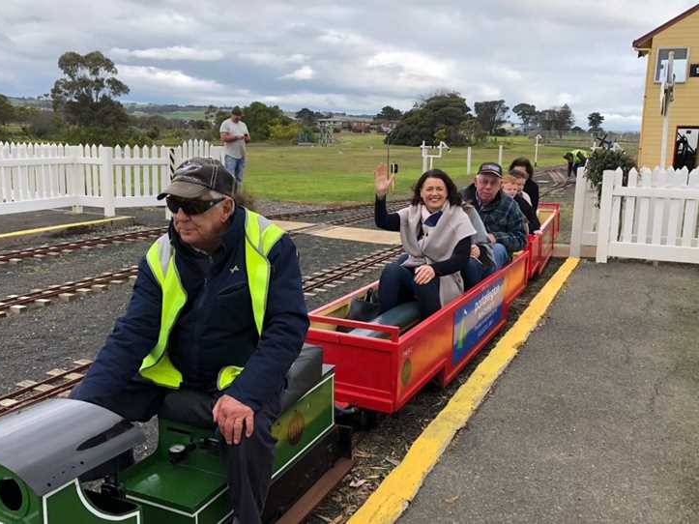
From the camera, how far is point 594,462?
12.2 ft

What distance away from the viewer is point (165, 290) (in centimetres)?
273

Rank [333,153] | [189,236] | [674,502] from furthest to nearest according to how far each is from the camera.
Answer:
[333,153] → [674,502] → [189,236]

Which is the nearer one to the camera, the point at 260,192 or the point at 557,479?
the point at 557,479

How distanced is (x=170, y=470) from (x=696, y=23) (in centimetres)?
2276

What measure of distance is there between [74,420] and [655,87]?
22745mm

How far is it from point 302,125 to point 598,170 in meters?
61.8

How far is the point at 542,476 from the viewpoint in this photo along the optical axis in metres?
3.57

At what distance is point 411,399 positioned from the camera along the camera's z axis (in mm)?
4813

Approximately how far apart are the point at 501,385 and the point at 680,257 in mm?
5218

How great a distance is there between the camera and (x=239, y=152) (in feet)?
46.8

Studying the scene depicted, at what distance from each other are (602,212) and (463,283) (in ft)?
14.5

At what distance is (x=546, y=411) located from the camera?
4395mm

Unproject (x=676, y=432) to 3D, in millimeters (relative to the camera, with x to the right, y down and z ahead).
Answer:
(1997, 1043, 4105)

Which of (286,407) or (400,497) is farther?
(400,497)

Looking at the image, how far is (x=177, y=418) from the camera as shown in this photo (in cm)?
274

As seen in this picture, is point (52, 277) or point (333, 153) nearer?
point (52, 277)

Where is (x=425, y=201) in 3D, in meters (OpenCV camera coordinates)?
(0.60, -0.48, 5.30)

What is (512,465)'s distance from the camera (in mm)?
3684

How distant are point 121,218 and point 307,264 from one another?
4847 millimetres

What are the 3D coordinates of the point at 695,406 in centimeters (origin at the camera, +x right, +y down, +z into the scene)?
(231, 97, 449)

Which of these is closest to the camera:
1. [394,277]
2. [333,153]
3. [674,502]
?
[674,502]

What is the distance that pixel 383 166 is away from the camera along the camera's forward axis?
214 inches
